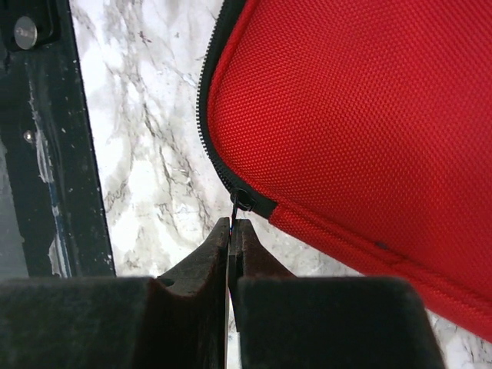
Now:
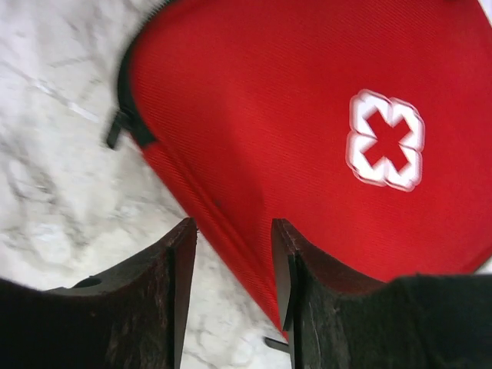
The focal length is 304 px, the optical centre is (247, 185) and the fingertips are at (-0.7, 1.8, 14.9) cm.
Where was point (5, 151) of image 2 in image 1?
[161, 138]
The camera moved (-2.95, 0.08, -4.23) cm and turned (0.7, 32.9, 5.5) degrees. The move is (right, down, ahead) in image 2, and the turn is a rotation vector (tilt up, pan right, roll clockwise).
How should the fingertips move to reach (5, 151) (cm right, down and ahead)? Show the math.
Match in image 1: (161, 138)
Lens distortion: small
Corrected for the turn = (161, 138) rotated by (-0.7, -32.9, -5.5) degrees = (-105, 145)
Shift in x = -105 - 5 = -110 px
Pixels from centre = -105 - 247 = -352 px
Depth = (focal length × move right - pixels from centre × move ahead) / shift = (304 × (-2.95) - (-352) × (-4.23)) / (-110) = (-896.8 - 1488.96) / (-110) = -2385.76 / (-110) = 21.7 cm
Right of the camera ≈ -17.5 cm
Down from the camera ≈ -2.5 cm
From the fingertips = (right, down, depth) - fingertips = (-17.5, -2.5, 21.7) - (-0.7, 1.8, 14.9) = (-16.8, -4.3, 6.8) cm
Would closing now pinch that exact spot? no
